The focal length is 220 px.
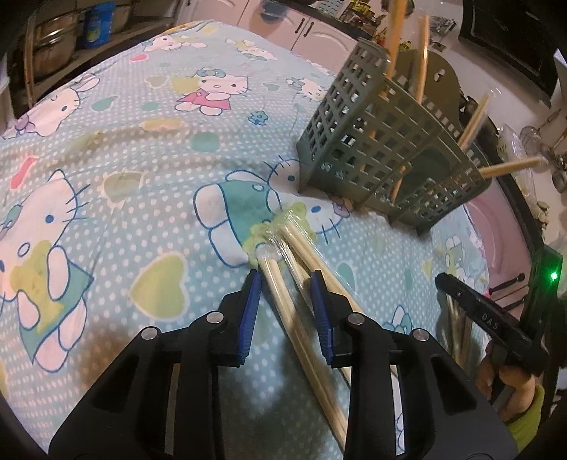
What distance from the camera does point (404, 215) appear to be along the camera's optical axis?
0.20 meters

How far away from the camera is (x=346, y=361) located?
6.4 cm

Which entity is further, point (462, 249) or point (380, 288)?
point (462, 249)

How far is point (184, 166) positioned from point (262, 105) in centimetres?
12.6

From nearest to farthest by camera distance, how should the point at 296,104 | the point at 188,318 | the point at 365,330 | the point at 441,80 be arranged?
the point at 365,330 → the point at 188,318 → the point at 441,80 → the point at 296,104

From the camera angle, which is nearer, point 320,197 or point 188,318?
point 188,318

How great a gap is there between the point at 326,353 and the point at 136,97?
235 millimetres

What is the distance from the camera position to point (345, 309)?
0.285 ft

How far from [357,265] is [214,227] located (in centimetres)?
10.4

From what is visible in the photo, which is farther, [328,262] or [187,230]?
[328,262]

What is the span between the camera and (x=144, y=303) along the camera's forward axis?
0.08 metres

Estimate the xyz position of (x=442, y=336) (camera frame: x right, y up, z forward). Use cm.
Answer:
(16.8, -11.7, 16.2)

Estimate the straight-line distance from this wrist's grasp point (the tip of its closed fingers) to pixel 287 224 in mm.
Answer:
37

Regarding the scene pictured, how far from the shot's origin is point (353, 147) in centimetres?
13.9

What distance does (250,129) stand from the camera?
17.7cm

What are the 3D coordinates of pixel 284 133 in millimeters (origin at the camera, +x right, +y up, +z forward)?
(1, 88, 196)

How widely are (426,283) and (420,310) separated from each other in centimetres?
3.6

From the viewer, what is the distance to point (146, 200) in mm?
107

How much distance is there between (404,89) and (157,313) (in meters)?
0.25

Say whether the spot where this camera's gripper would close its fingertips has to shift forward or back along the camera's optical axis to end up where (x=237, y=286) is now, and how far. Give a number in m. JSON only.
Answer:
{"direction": "back", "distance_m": 0.021}

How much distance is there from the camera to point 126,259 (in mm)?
88

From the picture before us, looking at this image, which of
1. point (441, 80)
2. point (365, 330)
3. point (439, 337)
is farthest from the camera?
point (439, 337)

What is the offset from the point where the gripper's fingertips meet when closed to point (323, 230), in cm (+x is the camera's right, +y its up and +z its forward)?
(2.9, 3.1, 2.4)

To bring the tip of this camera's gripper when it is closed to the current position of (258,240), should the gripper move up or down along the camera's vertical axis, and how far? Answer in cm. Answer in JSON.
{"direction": "up", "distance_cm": 2.6}

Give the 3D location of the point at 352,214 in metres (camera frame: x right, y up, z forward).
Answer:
(0.059, 0.009, 0.179)

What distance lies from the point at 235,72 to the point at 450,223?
407mm

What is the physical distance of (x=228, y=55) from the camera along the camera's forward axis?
26.0cm
